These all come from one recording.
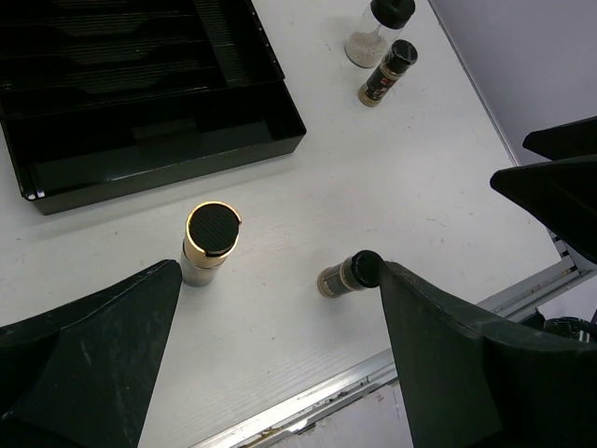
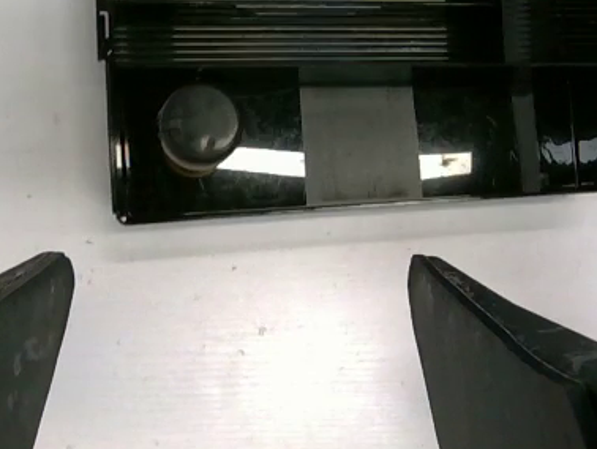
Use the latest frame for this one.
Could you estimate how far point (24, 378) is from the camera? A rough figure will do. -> Depth: 0.12 m.
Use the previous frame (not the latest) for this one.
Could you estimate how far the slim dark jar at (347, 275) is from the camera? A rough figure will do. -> Somewhere near 0.39 m.
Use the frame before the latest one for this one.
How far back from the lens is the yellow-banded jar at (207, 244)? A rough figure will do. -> Roughly 0.27 m from the viewpoint.
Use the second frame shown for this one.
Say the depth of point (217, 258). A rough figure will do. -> I'd say 0.41 m.
